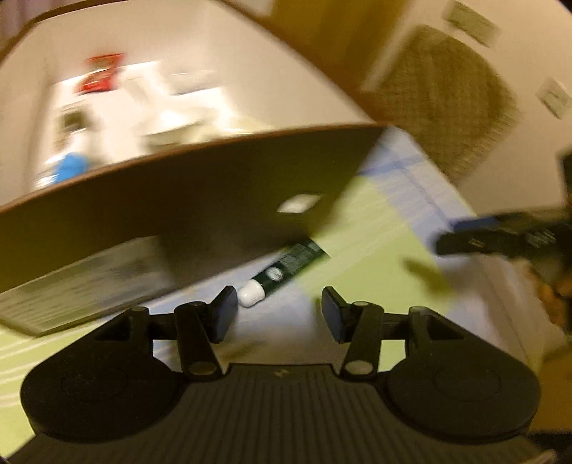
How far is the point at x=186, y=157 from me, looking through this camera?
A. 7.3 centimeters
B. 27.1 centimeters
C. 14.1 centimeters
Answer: A.
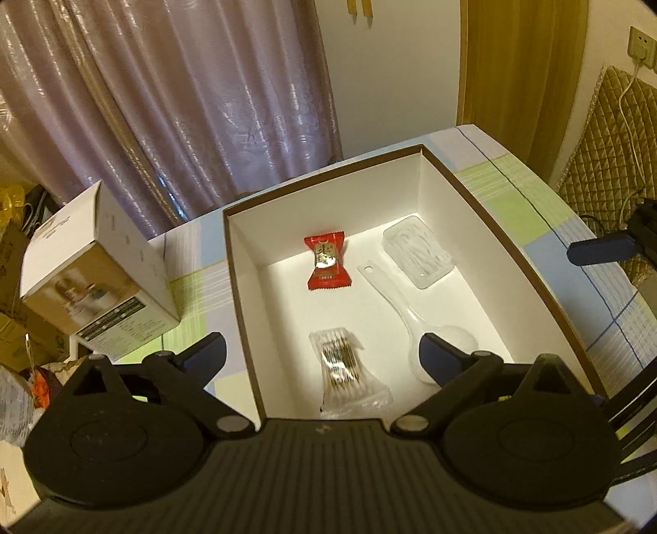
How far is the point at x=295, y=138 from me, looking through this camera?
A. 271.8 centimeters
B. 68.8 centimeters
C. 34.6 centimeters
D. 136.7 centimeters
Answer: D.
